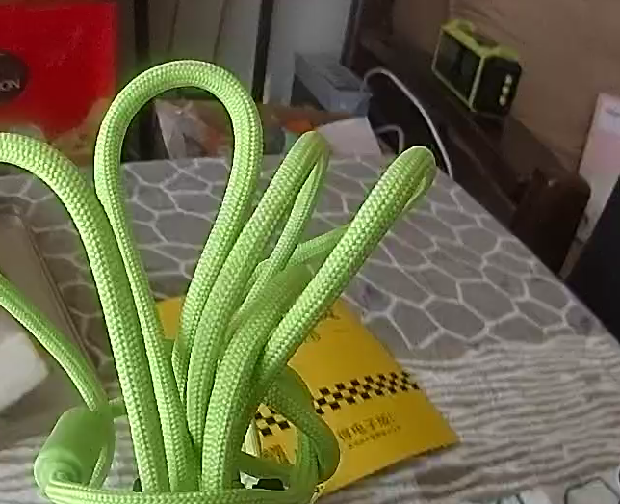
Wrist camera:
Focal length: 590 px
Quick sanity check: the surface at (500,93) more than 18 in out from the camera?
yep
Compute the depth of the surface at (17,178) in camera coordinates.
Around 0.363 m.
